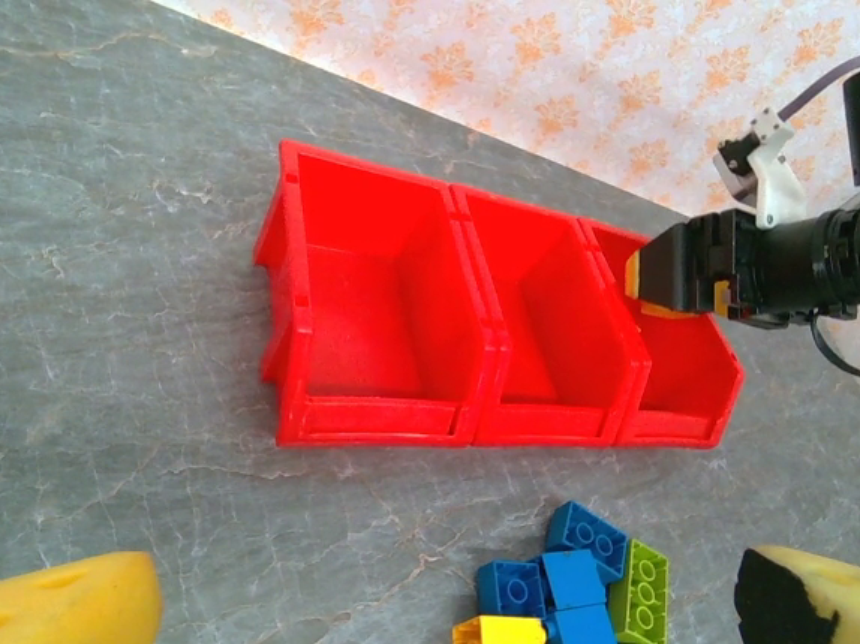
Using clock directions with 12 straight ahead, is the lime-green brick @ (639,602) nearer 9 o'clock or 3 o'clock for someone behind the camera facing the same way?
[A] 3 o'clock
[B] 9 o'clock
A
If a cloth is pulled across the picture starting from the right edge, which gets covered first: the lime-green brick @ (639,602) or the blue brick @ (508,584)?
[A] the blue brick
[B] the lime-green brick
B
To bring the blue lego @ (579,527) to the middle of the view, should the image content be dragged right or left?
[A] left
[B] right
A
